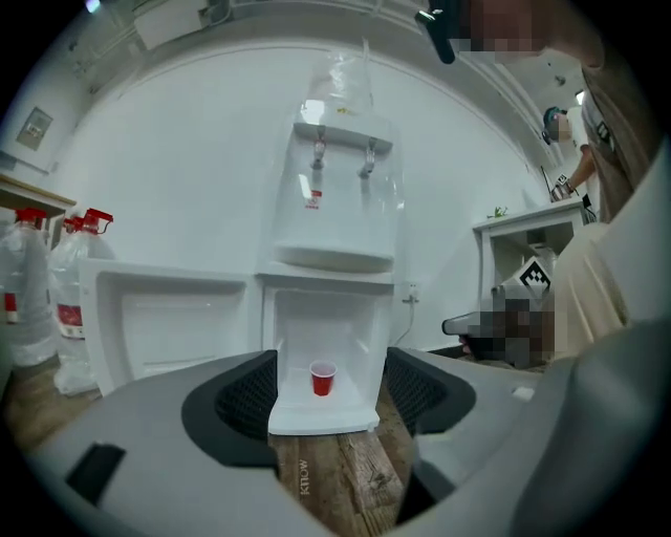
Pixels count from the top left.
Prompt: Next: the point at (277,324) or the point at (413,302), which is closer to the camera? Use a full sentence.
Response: Comparing the point at (277,324) with the point at (413,302), the nearer to the camera is the point at (277,324).

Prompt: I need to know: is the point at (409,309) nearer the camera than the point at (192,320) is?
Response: No

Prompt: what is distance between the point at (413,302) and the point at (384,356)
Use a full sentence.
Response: As the crow flies, the point at (413,302) to the point at (384,356) is 37.6cm.

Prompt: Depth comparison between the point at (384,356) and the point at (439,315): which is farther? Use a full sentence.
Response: As for the point at (384,356) and the point at (439,315), the farther away is the point at (439,315).

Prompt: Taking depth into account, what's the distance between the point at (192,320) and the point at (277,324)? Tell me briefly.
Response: Straight-line distance, the point at (192,320) to the point at (277,324): 16.4cm.

